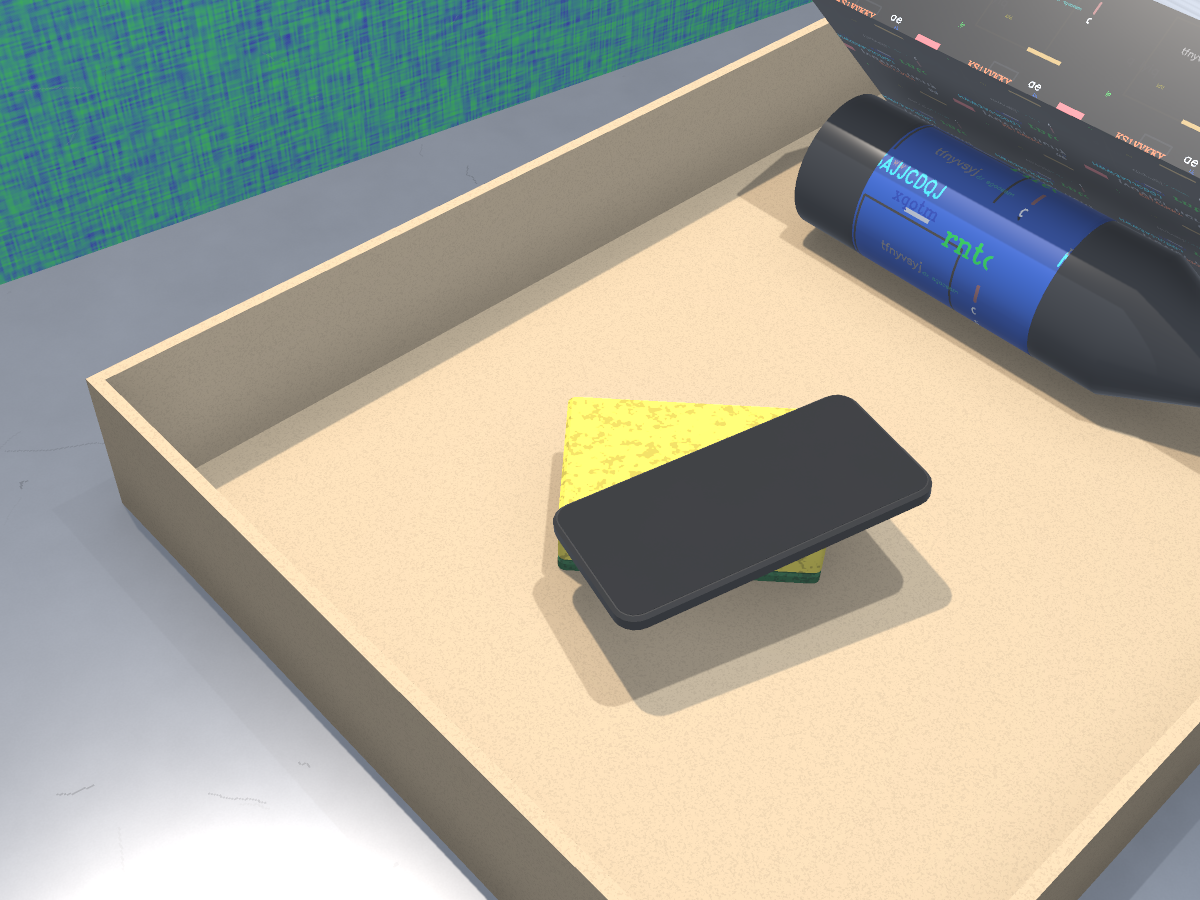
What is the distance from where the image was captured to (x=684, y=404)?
0.65 metres

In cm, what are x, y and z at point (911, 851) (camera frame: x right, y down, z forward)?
(11.5, 14.8, 53.2)

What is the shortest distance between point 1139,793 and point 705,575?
17.2 cm

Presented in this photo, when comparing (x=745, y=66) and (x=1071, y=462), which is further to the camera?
(x=745, y=66)

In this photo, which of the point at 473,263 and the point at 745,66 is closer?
the point at 473,263

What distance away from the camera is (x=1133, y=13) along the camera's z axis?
62.3 cm

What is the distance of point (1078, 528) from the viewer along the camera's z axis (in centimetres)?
64.9

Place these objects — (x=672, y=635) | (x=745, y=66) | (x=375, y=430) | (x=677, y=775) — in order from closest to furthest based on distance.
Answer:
(x=677, y=775) < (x=672, y=635) < (x=375, y=430) < (x=745, y=66)

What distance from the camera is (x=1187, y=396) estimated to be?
2.186 feet

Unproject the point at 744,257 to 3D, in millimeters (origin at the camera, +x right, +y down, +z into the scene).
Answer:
(78, -105, 783)

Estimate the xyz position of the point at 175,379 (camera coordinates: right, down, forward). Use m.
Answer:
(-0.182, -0.030, 0.619)

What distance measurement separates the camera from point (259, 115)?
902 mm

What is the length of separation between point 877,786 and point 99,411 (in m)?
0.35

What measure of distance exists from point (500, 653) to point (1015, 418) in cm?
28.4

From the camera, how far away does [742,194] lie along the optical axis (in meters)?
0.82

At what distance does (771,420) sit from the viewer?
2.028 feet

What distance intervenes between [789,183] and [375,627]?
1.267ft

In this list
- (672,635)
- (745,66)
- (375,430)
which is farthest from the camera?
(745,66)

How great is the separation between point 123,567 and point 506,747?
19.0 centimetres

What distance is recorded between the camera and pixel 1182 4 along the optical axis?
100.3cm

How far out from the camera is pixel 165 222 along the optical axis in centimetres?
90.8

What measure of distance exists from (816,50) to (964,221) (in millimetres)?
180

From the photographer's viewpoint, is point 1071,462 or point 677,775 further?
point 1071,462
